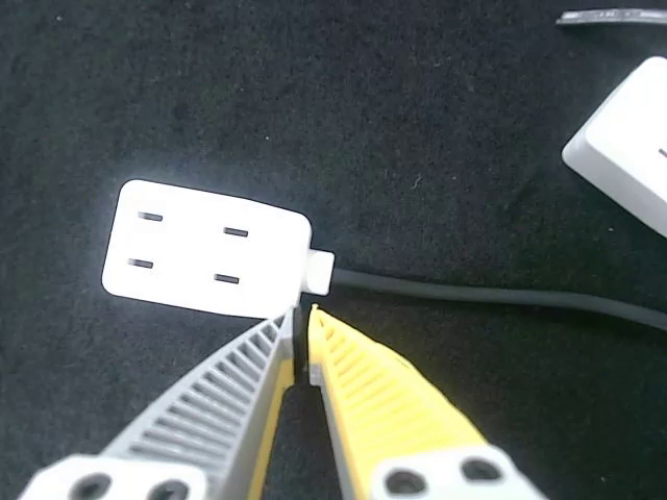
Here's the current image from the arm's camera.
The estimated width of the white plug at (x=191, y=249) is 3.1 centimetres.
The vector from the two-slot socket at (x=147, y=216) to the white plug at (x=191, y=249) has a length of 1.5 centimetres.
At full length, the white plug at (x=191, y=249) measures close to 6.0 centimetres.
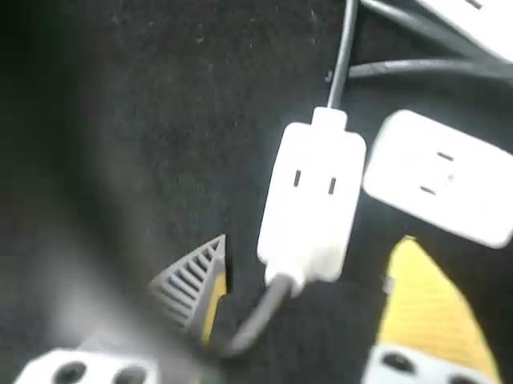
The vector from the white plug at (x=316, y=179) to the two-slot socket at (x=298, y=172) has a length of 0.6 centimetres.
